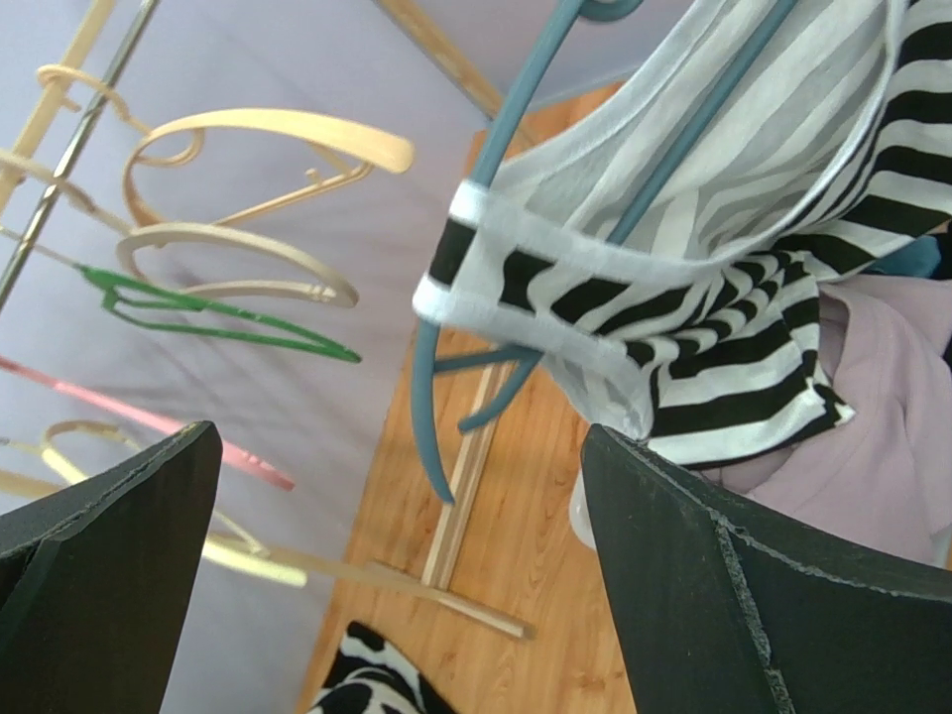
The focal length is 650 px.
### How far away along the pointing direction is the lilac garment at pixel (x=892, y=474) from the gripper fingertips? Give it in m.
Around 0.104 metres

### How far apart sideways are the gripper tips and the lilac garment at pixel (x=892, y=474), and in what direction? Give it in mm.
Right: 276 millimetres

